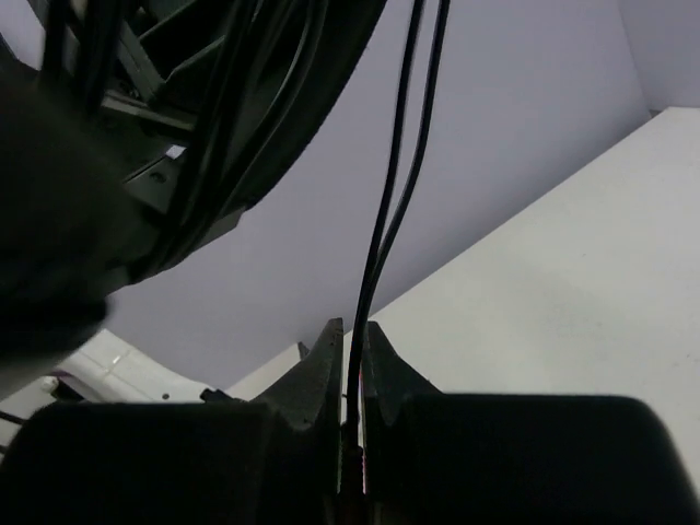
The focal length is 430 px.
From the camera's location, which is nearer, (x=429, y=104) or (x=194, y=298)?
(x=429, y=104)

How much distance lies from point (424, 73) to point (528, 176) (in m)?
0.252

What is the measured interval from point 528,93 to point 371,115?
0.854 ft

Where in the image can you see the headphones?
[220,121]

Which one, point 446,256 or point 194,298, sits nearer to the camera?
point 194,298

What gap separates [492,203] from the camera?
739mm

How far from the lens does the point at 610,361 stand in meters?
0.413

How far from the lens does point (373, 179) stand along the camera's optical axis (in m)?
0.687

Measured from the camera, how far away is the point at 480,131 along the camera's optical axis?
0.692 meters

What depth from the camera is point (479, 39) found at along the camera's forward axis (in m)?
0.642

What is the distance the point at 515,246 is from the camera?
0.640 metres

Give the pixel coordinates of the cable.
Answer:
(383,209)

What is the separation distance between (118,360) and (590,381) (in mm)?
469

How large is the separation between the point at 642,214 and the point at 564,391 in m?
0.273

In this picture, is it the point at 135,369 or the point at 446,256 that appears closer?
the point at 135,369

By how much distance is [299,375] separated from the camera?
0.097 metres

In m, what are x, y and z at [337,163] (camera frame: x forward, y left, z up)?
(0.668, 0.028, 0.158)

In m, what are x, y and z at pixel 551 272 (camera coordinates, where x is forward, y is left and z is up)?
(0.555, -0.255, -0.009)

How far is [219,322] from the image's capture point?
0.729 metres
